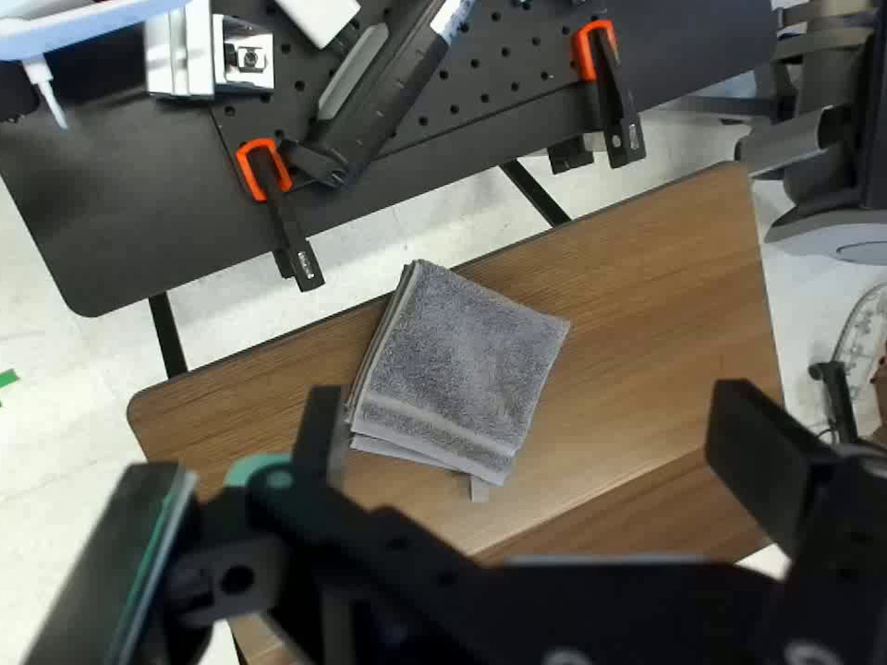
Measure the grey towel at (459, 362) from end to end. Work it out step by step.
Physical size ≈ 16.8 cm
Opposite edges: (423, 454), (488, 289)
Apparent size = √((488 - 423)² + (454 - 289)²) = 177 px
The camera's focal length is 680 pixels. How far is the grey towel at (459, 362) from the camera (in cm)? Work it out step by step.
Depth = focal length · physical size / apparent size = 680 · 16.8 / 177 = 64.5 cm
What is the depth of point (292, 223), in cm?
48.1
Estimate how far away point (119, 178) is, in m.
0.471
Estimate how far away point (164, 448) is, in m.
0.599
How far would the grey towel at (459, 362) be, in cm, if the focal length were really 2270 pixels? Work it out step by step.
Depth = focal length · physical size / apparent size = 2270 · 16.8 / 177 = 215.5 cm
